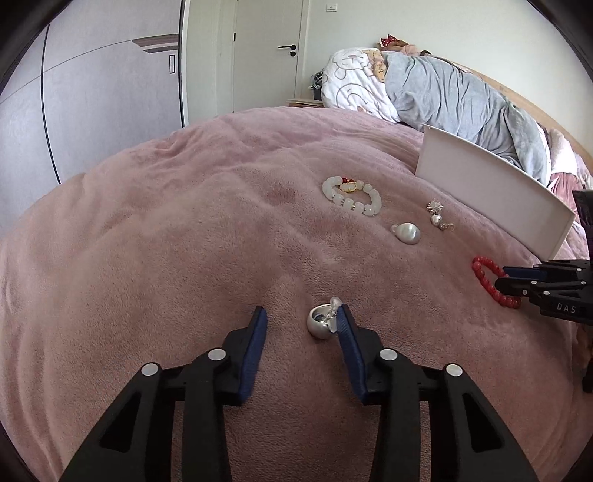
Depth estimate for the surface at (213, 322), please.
10.8 centimetres
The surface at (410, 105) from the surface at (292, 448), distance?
104.9 centimetres
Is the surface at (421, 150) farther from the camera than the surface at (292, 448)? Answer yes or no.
yes
